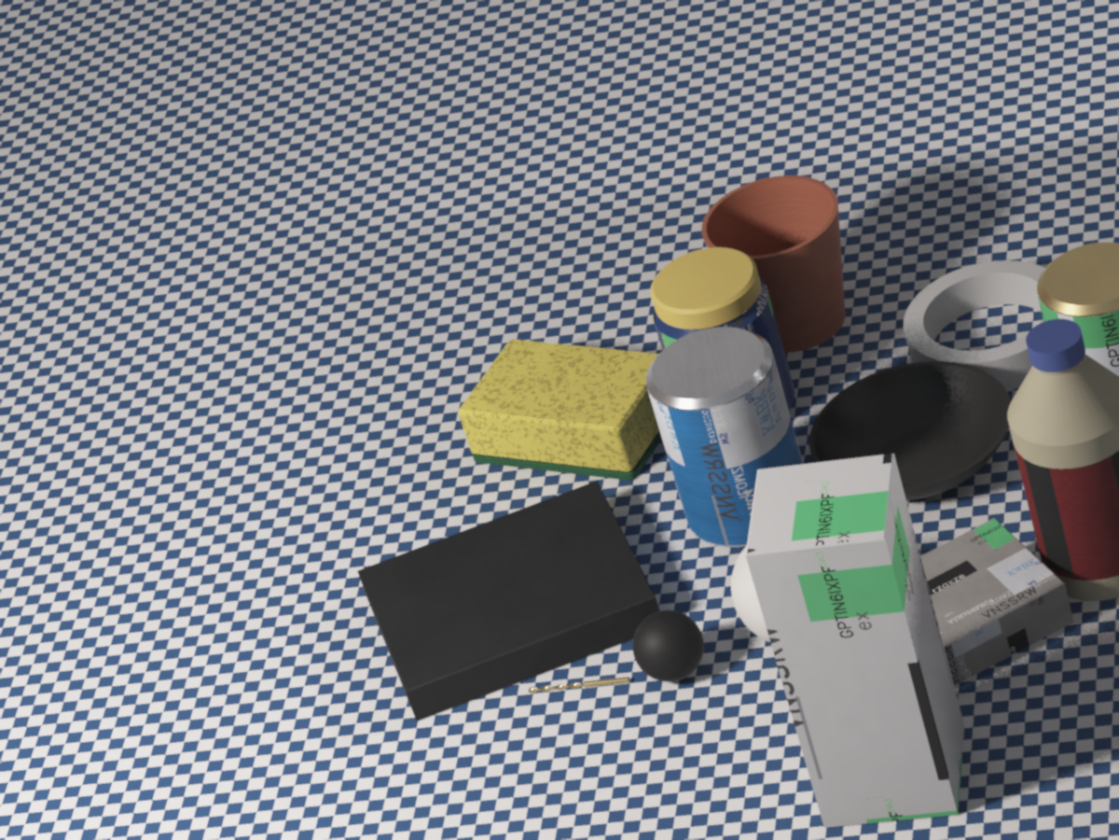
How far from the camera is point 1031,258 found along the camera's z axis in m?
2.628

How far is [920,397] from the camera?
2.522m

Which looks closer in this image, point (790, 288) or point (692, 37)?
point (790, 288)

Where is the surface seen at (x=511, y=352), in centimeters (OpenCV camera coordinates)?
(-2.9, -4.1, 261.5)

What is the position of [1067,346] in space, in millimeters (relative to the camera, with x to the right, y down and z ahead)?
(270, -39, 2283)

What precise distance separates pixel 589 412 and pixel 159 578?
11.09 inches

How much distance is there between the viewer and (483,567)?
2.481 meters

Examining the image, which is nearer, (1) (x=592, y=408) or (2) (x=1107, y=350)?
(2) (x=1107, y=350)

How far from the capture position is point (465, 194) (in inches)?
111.94

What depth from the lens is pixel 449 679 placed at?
2.414 m

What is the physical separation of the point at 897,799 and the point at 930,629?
0.302 feet

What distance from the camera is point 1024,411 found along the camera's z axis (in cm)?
230.9

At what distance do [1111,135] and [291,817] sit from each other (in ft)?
2.349

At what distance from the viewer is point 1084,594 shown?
2.360 metres

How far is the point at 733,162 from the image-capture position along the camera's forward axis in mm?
2794

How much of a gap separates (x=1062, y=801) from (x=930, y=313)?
42.9 centimetres

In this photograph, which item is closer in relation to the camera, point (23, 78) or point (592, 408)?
point (592, 408)

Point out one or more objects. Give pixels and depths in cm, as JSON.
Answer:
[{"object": "can", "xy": [721, 426], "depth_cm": 241.7}, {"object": "cup", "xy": [788, 251], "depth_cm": 255.5}]
